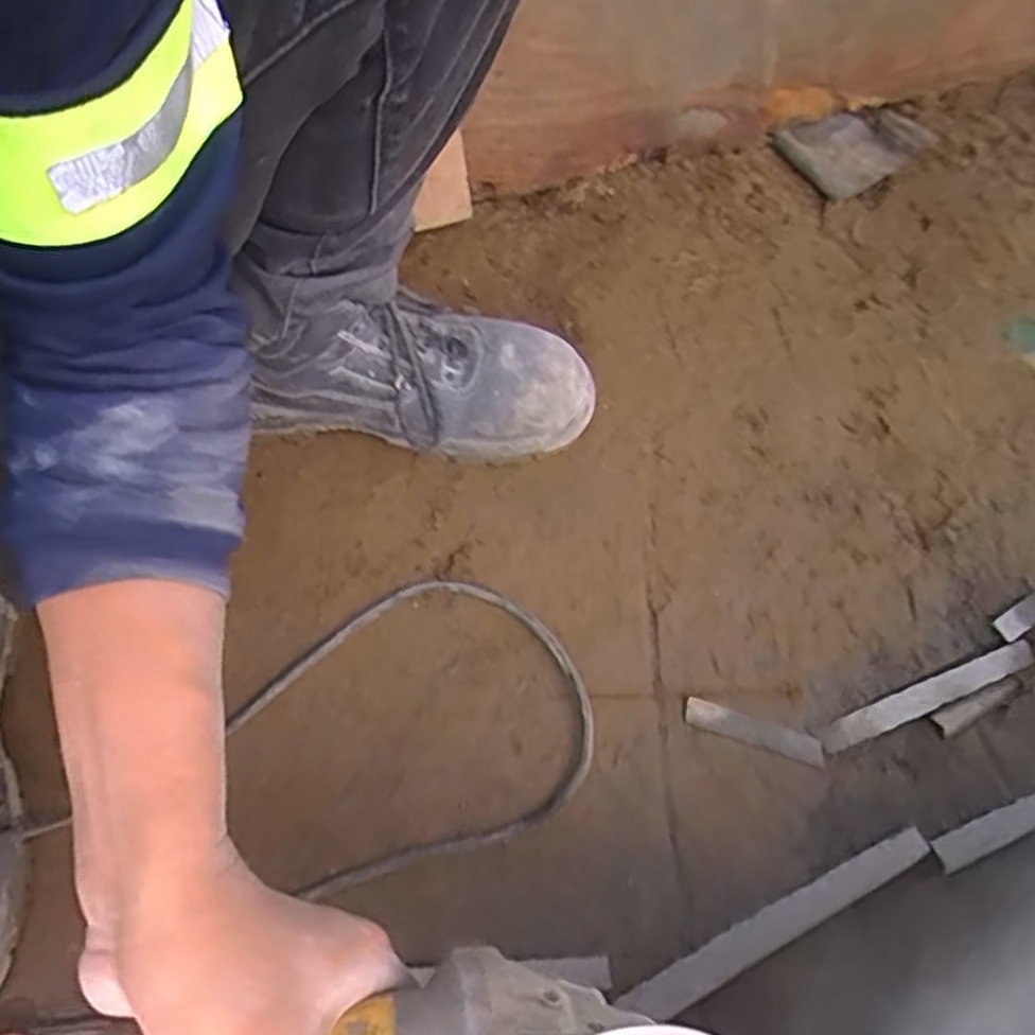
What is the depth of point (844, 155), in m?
0.737
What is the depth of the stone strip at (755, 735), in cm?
52.1
